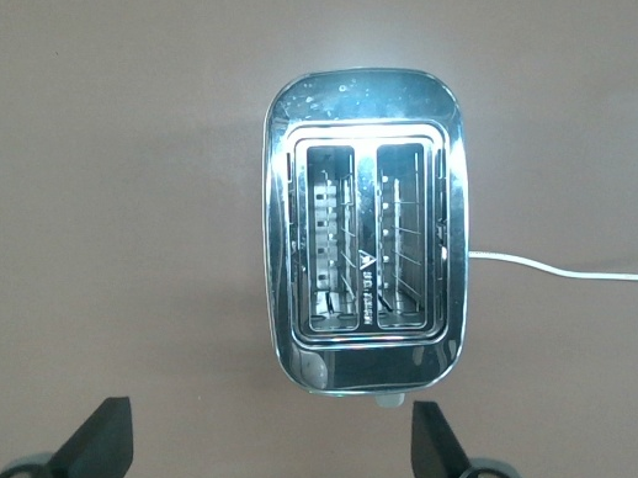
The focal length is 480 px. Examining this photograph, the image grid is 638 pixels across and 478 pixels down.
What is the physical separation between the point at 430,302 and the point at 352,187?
0.352 ft

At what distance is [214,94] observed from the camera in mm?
521

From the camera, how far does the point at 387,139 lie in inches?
13.87

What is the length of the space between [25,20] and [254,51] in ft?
0.83

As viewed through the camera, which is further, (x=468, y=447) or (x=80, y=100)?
(x=468, y=447)

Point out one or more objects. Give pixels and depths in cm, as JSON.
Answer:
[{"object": "toaster", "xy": [363, 266], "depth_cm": 36.2}]

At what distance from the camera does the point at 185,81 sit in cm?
51.9

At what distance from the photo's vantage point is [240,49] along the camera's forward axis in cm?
51.8

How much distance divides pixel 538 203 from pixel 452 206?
235mm

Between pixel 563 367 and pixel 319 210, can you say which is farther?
pixel 563 367

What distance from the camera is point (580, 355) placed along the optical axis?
55.7 cm

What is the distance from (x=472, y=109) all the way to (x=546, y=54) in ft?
0.33

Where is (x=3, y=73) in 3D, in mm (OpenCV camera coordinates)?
(-349, -183, 513)

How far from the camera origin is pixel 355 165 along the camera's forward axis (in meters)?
0.36

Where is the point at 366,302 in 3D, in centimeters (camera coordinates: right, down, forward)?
(3.6, 4.8, 36.5)

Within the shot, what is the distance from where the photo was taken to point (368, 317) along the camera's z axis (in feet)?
1.20

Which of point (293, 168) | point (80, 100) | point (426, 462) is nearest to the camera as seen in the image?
point (426, 462)

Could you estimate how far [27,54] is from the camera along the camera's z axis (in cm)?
51.2
